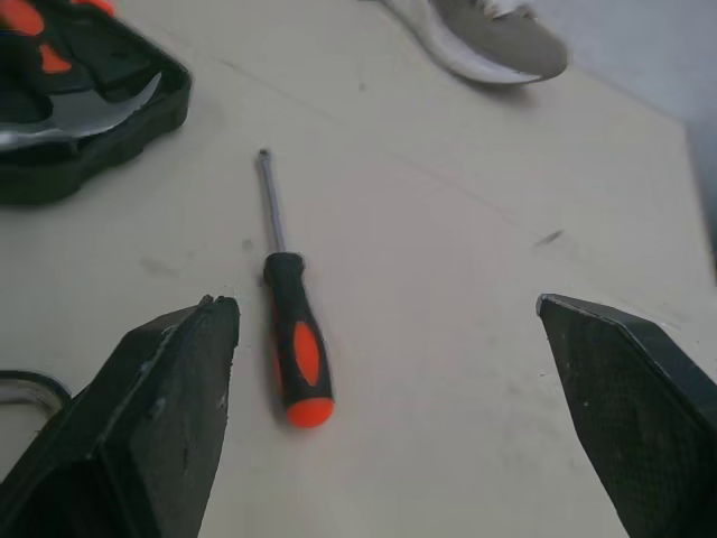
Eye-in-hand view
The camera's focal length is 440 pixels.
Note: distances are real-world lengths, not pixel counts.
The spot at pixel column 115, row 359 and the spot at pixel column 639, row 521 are 8.3cm apart.
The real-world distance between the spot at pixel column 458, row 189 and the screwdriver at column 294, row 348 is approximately 21.4cm.
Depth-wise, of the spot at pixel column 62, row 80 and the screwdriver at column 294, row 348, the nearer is the screwdriver at column 294, row 348.
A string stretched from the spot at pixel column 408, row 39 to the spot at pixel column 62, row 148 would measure 39.8cm.
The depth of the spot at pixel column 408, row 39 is 50.0cm.
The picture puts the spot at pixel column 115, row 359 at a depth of 6.5cm.
